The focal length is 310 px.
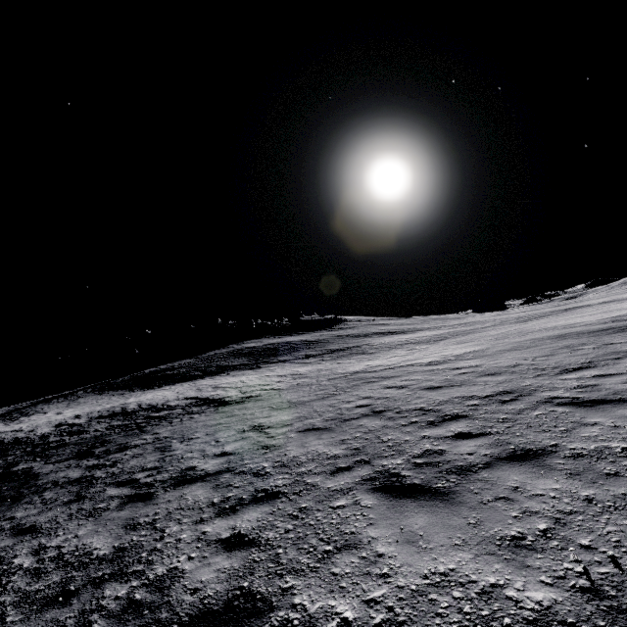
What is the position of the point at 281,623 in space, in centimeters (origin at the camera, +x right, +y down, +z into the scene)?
(-29, 278, 281)

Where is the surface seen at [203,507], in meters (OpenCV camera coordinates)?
(-1.92, 3.39, 5.46)

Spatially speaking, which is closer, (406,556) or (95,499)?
(406,556)

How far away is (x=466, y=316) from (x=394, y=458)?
8063 centimetres

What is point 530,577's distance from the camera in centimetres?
262

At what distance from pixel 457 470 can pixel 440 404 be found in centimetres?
346

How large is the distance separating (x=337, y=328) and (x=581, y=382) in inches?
2590

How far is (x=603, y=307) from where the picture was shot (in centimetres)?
2755

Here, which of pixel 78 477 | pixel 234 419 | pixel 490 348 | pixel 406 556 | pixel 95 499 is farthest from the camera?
pixel 490 348

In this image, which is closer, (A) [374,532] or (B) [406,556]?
(B) [406,556]

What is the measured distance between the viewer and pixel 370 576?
3.04 meters

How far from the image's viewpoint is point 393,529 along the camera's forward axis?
11.9 ft

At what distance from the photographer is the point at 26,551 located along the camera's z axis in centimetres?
570

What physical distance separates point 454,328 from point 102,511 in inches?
1662

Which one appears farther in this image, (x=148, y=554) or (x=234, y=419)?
(x=234, y=419)

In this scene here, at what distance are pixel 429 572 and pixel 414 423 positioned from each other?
4.10 m

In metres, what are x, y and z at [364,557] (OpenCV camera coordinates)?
(0.54, 2.58, 3.30)

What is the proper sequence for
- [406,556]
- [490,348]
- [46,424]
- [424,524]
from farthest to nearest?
[46,424] > [490,348] > [424,524] > [406,556]

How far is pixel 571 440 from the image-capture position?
4582 mm

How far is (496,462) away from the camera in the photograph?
4.48 meters

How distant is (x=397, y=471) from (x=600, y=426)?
10.3ft

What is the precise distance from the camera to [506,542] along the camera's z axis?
3.04 metres

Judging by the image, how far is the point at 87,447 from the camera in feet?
45.5
